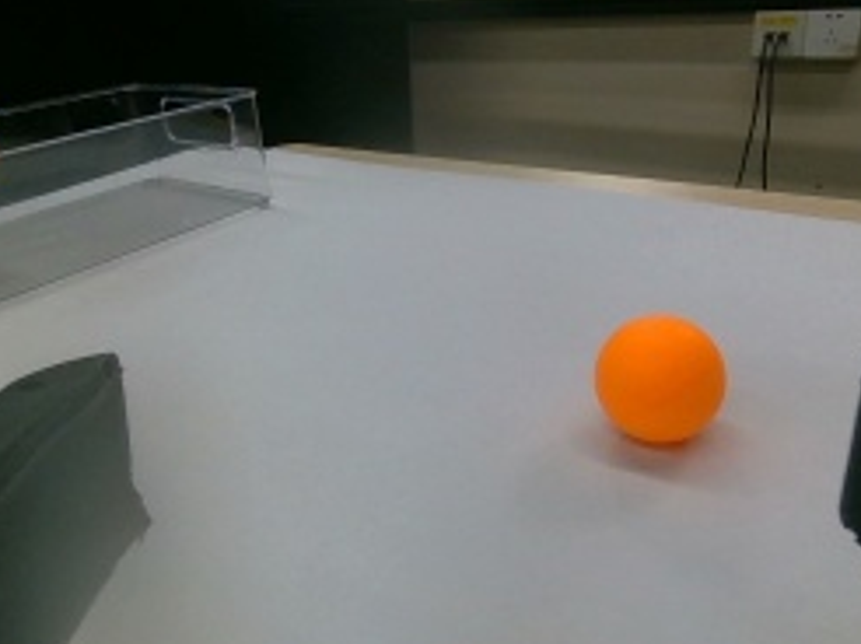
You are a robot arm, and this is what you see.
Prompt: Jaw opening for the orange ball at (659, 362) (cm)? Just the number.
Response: 3.7

